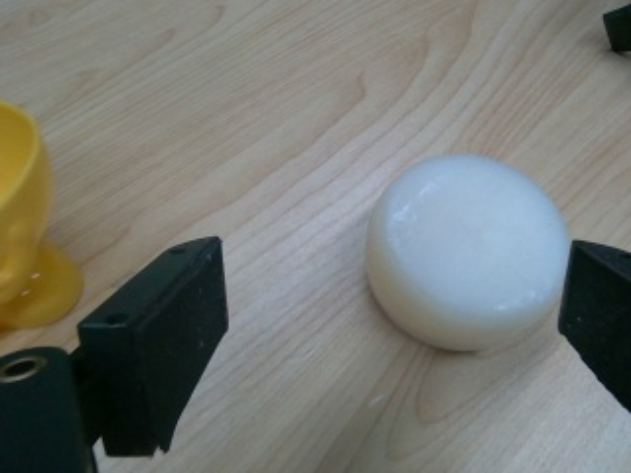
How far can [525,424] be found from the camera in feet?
0.447

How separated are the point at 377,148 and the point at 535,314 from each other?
10.3cm

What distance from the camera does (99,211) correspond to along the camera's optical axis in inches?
7.15

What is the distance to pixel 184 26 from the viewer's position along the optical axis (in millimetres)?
242

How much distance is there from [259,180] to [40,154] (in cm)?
8.2

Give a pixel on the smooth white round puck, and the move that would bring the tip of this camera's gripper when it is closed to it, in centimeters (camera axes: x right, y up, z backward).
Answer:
(466, 249), offset (2.7, 0.4, -1.6)

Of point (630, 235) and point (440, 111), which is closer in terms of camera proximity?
point (630, 235)

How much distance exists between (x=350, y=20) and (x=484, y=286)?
186mm

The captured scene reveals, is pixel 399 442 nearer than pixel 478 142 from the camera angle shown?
Yes

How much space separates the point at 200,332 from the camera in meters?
0.082

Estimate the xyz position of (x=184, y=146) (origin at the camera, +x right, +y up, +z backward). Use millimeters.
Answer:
(-59, 40, -199)

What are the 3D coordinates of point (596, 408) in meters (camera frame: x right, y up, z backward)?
(0.096, -0.059, -0.138)

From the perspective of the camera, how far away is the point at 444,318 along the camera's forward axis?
126 mm

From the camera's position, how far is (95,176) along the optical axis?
191mm

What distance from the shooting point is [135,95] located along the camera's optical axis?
0.215m

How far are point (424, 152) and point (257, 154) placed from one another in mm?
76

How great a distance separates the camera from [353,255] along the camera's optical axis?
169mm

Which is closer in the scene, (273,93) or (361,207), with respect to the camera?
(361,207)
